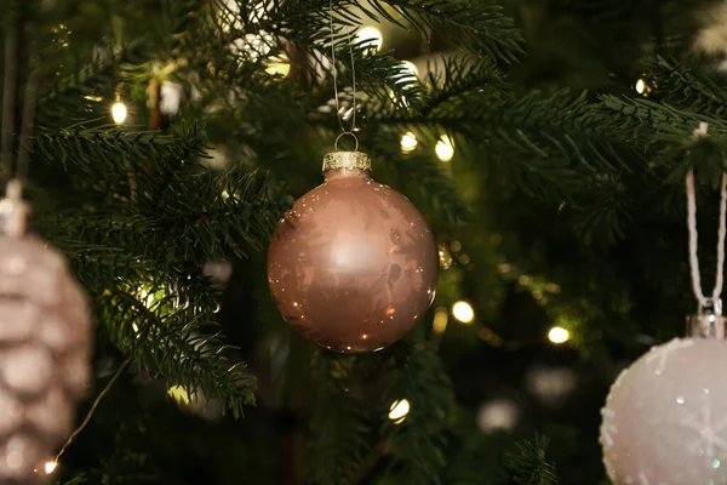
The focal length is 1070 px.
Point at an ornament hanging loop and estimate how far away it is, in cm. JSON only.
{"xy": [694, 234], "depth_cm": 35.4}
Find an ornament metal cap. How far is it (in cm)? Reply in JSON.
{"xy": [347, 160], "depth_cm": 40.6}
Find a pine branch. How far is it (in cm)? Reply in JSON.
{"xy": [178, 342], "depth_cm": 36.4}
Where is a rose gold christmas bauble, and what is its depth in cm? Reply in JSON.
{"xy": [353, 261], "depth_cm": 37.4}
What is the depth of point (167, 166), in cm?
37.4
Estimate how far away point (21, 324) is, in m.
0.295
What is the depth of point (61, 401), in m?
0.302
